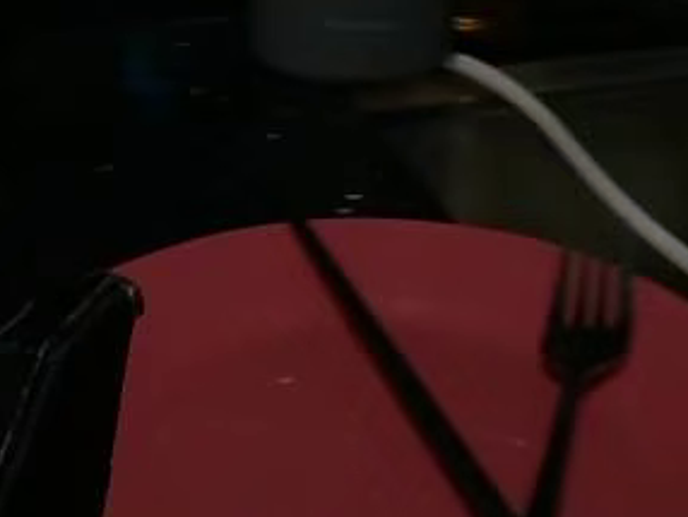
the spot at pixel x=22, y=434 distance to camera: 7.9 centimeters
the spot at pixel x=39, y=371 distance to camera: 8.5 centimeters
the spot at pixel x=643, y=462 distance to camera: 24.6 centimeters
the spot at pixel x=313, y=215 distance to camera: 38.1 centimeters
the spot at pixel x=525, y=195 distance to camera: 55.9 centimeters
